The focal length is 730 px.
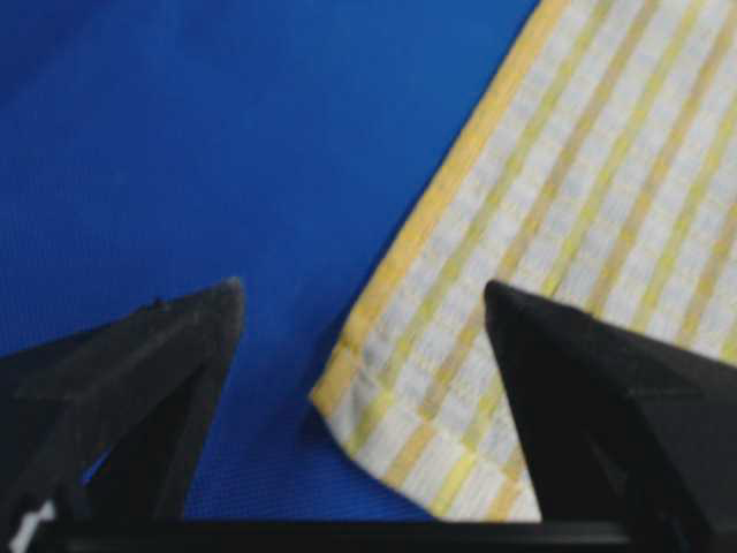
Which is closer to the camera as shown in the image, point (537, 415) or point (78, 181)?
point (537, 415)

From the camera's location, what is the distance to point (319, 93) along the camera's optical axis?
0.226 m

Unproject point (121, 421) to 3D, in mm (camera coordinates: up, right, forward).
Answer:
(-21, -33, 103)

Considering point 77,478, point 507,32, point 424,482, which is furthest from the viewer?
point 507,32

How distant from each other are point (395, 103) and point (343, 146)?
0.023 m

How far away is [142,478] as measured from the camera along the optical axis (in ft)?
0.417

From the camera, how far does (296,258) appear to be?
0.206 meters

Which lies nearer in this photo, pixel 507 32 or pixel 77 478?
pixel 77 478

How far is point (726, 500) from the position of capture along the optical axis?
87 mm

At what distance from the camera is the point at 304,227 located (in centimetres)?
20.9

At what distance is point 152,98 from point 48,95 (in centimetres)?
3.0

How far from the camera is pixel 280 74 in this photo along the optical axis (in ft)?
0.744

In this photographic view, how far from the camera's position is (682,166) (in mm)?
230

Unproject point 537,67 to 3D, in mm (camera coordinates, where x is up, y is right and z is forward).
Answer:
(66, 59, 237)

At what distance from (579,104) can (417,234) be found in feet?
0.236

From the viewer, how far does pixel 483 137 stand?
22.6cm

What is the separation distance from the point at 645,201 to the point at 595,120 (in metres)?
0.030

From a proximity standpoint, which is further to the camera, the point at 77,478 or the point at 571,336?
the point at 571,336

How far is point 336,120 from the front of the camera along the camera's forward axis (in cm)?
22.3

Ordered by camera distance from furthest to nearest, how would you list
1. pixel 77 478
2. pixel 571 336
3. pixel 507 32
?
pixel 507 32, pixel 571 336, pixel 77 478

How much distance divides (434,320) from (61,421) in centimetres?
12.8

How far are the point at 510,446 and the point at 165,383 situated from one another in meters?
0.109

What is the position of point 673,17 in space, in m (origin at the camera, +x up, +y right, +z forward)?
(0.087, 0.108, 0.249)
